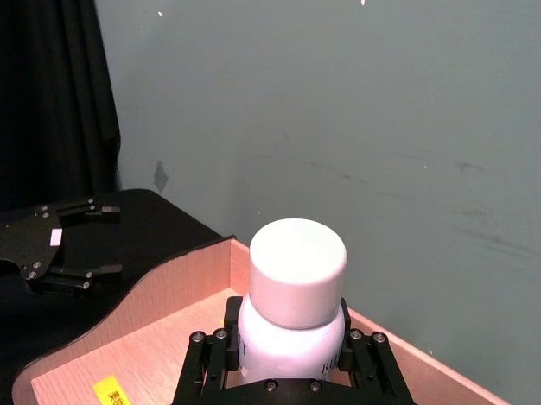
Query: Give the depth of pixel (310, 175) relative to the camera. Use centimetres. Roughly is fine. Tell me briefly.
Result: Measured from the camera, pixel (310, 175) is 44 cm away.
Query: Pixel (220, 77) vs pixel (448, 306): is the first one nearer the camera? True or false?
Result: False.
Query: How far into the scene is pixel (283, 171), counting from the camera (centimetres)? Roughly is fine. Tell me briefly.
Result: Pixel (283, 171) is at a depth of 48 cm.
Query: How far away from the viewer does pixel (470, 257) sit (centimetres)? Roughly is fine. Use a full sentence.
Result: The distance between the camera and pixel (470, 257) comes out to 32 cm.
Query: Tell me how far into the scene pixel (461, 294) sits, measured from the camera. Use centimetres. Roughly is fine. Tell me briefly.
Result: Pixel (461, 294) appears at a camera distance of 33 cm.
